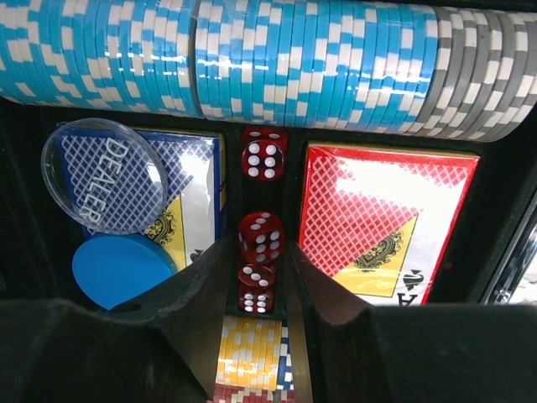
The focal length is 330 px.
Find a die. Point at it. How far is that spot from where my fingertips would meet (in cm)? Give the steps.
Where the fingertips would meet: pixel (256, 247), depth ≈ 14.9 cm
Die: pixel (262, 239), depth ≈ 14.4 cm
Forward = object depth - fingertip depth = 14.4 - 14.9 = -0.5 cm
Right of the fingertips ≈ 0.3 cm
Down from the fingertips ≈ -0.4 cm
Total distance = √(forward² + right² + down²) = √((-0.5)² + 0.3² + (-0.4)²) = 0.7 cm
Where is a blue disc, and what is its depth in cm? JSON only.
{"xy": [116, 268], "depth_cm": 15.3}
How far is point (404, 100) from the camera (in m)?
0.096
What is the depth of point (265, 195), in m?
0.142
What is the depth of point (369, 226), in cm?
13.8
